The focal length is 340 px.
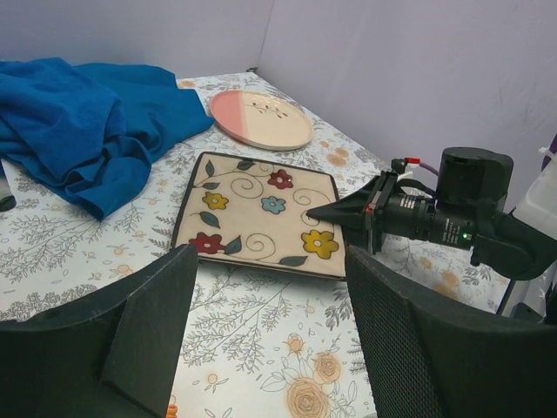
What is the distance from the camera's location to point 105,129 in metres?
0.44

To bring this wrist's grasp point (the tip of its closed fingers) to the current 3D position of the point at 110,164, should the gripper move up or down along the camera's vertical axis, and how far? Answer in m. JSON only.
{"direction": "up", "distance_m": 0.077}

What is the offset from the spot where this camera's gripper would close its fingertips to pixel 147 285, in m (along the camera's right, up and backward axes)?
(-0.034, -0.003, 0.052)

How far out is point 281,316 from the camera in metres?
0.36

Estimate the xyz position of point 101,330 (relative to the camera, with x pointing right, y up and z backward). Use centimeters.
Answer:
(-3.5, -2.4, -7.0)

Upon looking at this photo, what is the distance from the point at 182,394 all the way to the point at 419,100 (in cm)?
63.6

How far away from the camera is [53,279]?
324mm

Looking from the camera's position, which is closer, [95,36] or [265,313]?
[265,313]

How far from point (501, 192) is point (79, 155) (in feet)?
1.57

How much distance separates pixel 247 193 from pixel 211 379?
25.1 centimetres

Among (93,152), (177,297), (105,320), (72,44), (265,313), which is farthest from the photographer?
(72,44)

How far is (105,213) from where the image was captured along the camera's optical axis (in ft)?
1.25

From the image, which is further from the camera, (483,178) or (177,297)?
(483,178)

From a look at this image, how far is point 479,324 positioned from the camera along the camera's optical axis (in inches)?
2.62

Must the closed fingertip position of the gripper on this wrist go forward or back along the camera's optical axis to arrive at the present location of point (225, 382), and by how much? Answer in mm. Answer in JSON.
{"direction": "forward", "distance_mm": 150}

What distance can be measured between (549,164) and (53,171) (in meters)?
0.52

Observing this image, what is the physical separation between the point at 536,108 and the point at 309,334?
1.710 ft

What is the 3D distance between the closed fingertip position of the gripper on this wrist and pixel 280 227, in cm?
29.5

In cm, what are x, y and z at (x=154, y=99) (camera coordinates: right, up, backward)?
(-19.2, 18.5, -55.8)

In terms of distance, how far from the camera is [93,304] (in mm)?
83

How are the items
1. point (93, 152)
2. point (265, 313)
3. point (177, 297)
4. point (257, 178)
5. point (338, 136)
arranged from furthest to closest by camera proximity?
point (338, 136) → point (257, 178) → point (93, 152) → point (265, 313) → point (177, 297)

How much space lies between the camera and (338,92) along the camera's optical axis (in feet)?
2.51

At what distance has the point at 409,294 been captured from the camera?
90mm

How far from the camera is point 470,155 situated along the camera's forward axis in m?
0.37

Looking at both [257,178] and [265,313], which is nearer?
[265,313]

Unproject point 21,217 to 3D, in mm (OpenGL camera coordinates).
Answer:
(-271, -5, -365)

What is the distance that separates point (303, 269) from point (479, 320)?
324mm
